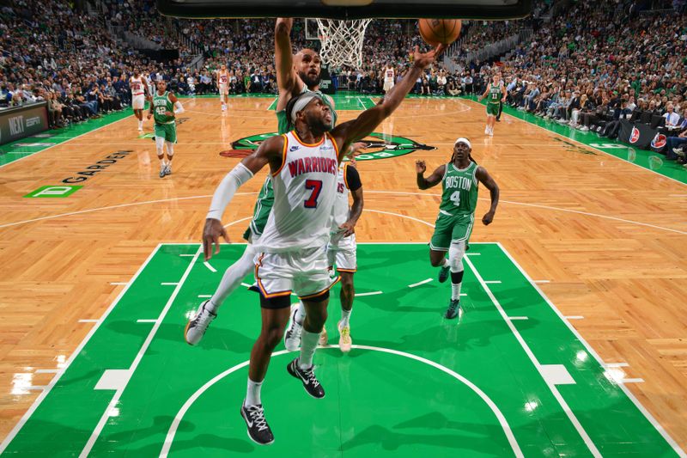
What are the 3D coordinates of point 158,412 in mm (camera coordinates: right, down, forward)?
(-1379, 1363, 4305)

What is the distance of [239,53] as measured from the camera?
3462 centimetres

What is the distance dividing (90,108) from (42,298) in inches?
626

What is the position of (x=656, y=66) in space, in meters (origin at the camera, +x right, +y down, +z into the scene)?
(11.19, -5.80, 20.66)

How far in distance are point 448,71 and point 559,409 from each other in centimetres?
3256

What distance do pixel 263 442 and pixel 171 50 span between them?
111 feet

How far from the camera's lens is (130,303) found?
6.05 m

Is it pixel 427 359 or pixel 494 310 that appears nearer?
pixel 427 359

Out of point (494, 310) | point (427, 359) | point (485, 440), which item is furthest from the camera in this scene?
point (494, 310)

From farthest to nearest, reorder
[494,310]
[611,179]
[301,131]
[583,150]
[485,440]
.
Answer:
[583,150] → [611,179] → [494,310] → [485,440] → [301,131]

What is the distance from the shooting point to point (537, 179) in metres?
11.6

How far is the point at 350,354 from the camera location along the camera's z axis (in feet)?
17.0

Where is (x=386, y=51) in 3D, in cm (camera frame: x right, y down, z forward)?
(259, -1084, 3522)

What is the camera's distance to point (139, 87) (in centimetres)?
1786

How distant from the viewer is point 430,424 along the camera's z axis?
4.21m

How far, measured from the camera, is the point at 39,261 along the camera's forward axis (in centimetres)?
721

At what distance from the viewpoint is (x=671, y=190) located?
35.4ft

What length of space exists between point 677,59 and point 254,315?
19.9 m

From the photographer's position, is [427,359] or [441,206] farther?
[441,206]

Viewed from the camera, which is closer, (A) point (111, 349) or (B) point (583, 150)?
(A) point (111, 349)

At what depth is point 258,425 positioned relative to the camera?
3.63 metres

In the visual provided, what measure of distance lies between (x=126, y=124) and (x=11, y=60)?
5.81 metres

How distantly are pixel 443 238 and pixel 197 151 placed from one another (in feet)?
31.9
